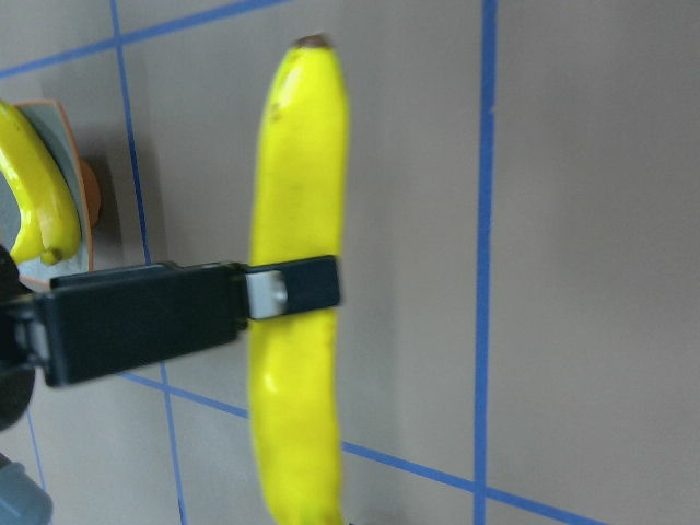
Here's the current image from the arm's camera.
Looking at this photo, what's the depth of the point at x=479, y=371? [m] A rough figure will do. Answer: 0.39
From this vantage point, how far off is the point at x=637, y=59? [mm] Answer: 290
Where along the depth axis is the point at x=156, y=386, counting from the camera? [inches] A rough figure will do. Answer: 25
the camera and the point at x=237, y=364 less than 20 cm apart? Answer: no
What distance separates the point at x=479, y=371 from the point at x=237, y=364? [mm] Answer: 269
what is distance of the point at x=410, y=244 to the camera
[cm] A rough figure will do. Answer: 40
